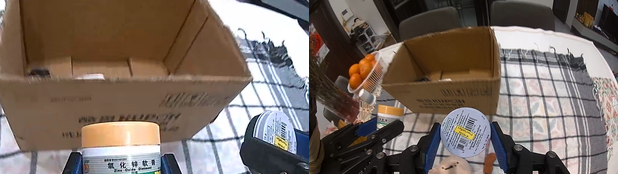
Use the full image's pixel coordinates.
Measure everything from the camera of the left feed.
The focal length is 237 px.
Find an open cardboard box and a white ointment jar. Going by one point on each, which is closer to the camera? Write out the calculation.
Open cardboard box: at (120, 101), depth ≈ 19.6 cm
White ointment jar: at (120, 166), depth ≈ 10.3 cm
Comparison: 10.3 < 19.6
Answer: white ointment jar
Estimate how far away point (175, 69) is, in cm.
36.0
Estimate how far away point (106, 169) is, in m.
0.104
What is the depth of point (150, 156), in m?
0.109
